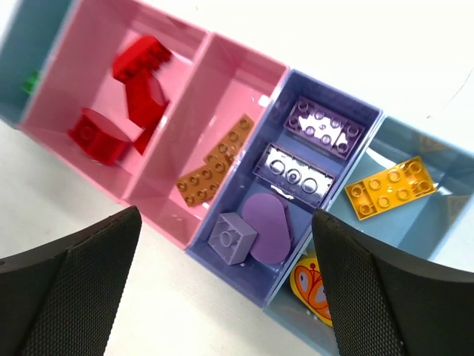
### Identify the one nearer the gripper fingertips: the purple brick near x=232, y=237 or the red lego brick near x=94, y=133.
Nearer: the purple brick

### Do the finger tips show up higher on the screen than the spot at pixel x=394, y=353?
Yes

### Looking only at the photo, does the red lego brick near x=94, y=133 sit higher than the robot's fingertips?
Yes

